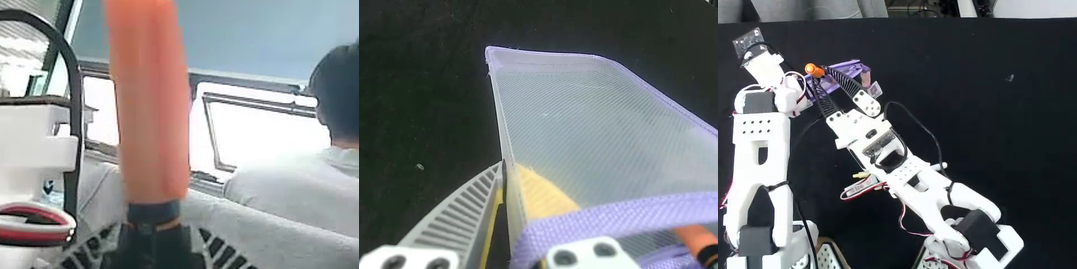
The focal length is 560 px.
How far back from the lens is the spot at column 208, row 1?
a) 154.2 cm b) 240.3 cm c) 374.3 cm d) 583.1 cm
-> b) 240.3 cm
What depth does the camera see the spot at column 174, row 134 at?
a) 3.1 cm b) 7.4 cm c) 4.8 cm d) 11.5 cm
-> d) 11.5 cm
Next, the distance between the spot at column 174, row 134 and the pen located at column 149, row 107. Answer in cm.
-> 0.8 cm.
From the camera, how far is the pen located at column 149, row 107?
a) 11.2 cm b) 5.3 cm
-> a) 11.2 cm
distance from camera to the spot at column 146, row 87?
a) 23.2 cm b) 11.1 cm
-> b) 11.1 cm
